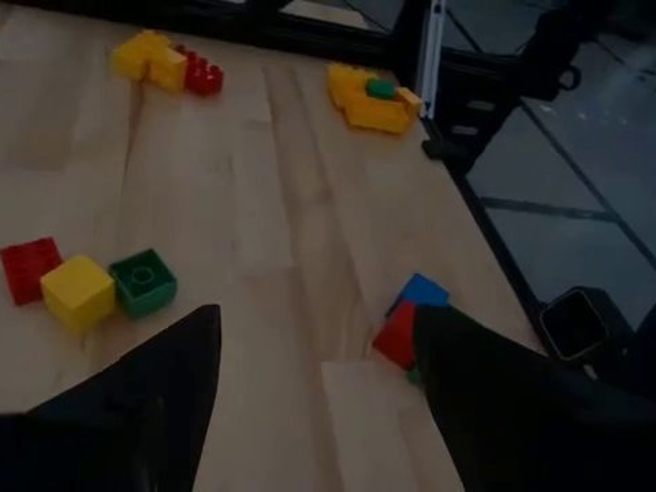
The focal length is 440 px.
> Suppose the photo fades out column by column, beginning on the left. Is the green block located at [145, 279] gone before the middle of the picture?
Yes.
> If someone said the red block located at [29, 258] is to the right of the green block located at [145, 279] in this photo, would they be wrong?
Yes.
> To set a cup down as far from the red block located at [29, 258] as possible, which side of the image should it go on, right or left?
Right.
